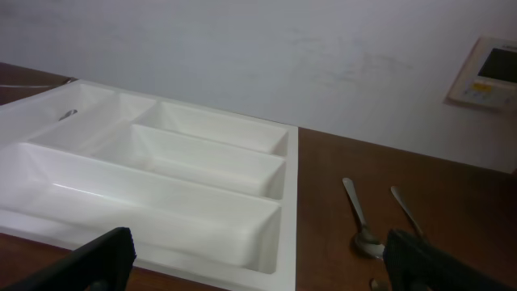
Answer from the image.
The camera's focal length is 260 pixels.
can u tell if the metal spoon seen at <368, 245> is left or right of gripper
Right.

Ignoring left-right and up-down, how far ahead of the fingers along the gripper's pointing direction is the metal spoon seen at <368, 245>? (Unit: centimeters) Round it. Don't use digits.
Seventeen centimetres.

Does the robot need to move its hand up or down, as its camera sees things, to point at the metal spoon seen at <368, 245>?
Down.

